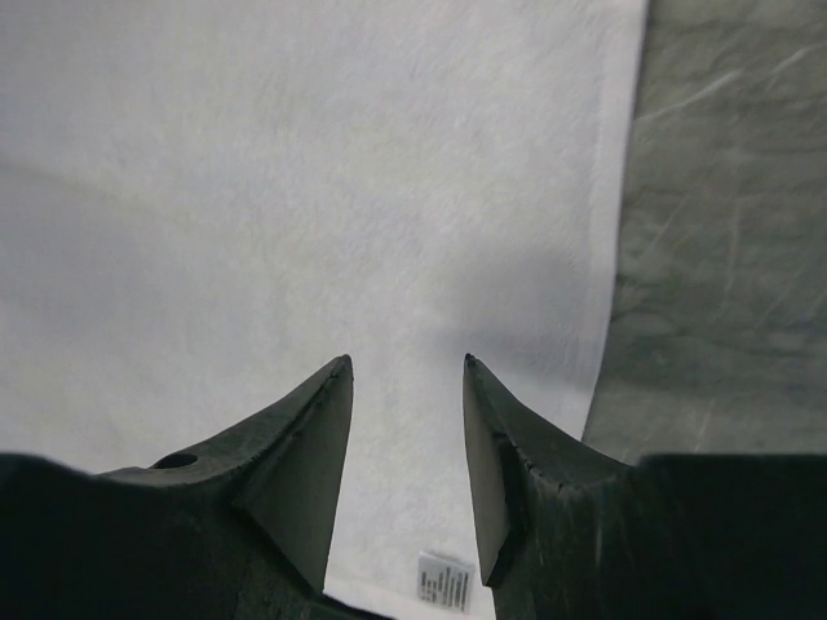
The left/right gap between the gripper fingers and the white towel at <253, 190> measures 5.8 cm to the left.
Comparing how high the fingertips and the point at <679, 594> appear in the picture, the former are higher.
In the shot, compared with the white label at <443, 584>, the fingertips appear higher.
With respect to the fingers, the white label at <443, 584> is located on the right.
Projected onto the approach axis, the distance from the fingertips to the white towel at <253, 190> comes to 7.0 cm.
